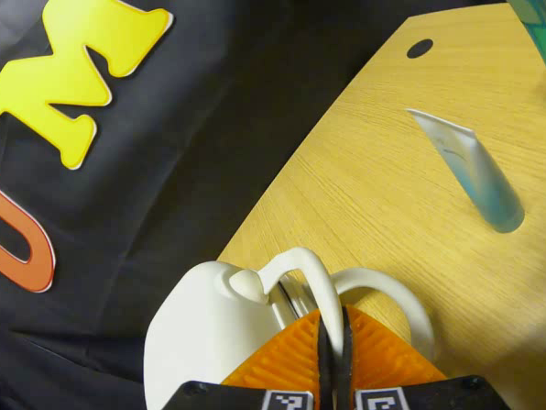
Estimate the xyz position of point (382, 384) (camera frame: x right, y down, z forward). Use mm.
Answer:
(31, 69, 74)

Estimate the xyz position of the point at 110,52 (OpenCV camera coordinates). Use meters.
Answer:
(-0.297, -0.275, 0.372)

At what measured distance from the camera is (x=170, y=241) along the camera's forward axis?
0.553 meters

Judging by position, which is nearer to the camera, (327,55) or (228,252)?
(327,55)

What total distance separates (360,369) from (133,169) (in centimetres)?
49.9

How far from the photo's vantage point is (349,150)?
39.0cm

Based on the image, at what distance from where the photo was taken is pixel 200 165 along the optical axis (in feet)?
1.634

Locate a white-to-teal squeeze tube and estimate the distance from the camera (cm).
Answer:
(477, 175), 12.4 cm

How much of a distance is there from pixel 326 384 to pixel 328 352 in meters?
0.024

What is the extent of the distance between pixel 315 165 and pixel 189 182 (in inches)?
8.98

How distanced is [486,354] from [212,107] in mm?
503

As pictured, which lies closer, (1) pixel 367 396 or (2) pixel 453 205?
(1) pixel 367 396

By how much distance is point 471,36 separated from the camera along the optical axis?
0.887ft

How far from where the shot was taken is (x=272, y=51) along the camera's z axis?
1.398 feet

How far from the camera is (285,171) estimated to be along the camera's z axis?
0.522 meters

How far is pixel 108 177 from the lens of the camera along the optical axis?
473 mm

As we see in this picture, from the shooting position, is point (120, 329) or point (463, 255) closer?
point (463, 255)

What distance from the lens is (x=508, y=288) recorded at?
5.60 inches
